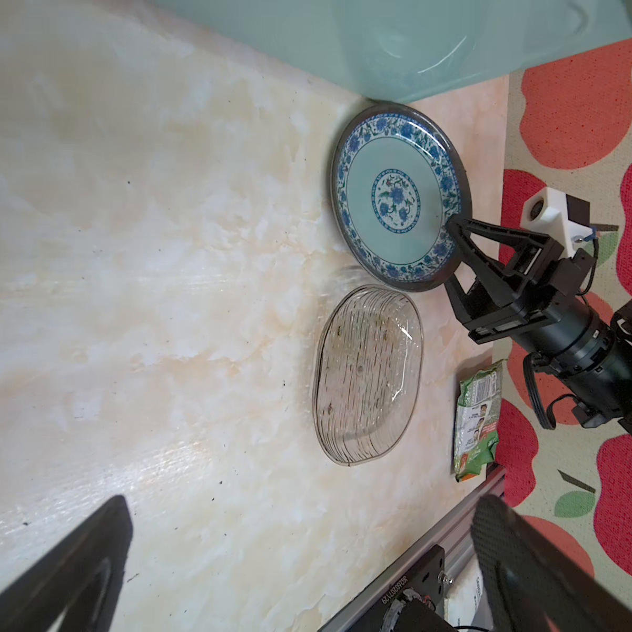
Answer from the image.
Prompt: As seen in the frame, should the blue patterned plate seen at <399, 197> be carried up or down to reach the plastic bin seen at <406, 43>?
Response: up

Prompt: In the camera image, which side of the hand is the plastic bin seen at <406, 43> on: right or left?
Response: right

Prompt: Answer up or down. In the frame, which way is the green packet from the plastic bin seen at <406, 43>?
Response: down

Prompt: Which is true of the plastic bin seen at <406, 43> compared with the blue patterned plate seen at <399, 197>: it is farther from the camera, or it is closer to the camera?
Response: closer

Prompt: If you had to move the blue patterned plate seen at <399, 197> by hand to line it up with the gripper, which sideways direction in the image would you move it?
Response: left

